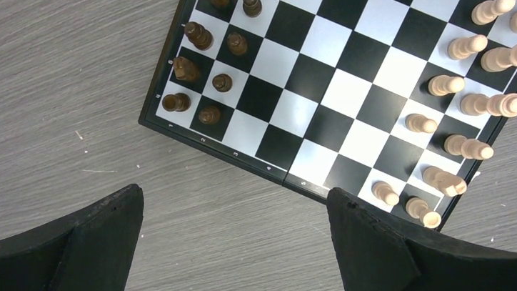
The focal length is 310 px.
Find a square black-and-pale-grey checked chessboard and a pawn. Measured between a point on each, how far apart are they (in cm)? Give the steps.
Square black-and-pale-grey checked chessboard: pixel (349, 41), depth ≈ 24.7 cm
Pawn: pixel (444, 85), depth ≈ 22.8 cm
Offset in the image plane ≈ 7.6 cm
Depth offset = 24.7 − 22.8 = 1.9 cm
Distance = √(offset in the image plane² + depth offset²) = √(7.6² + 1.9²) = 7.8 cm
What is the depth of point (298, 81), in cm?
25.6
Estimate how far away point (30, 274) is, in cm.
6.9
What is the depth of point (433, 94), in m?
0.244
